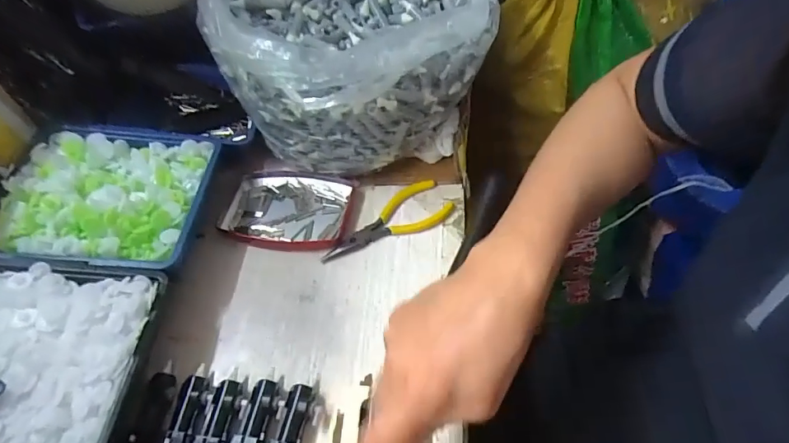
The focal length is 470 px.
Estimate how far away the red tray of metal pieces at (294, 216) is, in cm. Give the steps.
Edges: (230, 205), (352, 220)
Physical size across the line of sight ≈ 11.7 cm
Apparent size = √((352 − 230)² + (220 − 205)²) = 123 px
Depth = focal length × physical size / apparent size = 470 × 11.7 / 123 = 44.7 cm
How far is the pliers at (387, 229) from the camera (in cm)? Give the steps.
Edges: (325, 255), (452, 212)
Physical size across the line of sight ≈ 12.4 cm
Apparent size = √((452 − 325)² + (255 − 212)²) = 134 px
Depth = focal length × physical size / apparent size = 470 × 12.4 / 134 = 43.5 cm
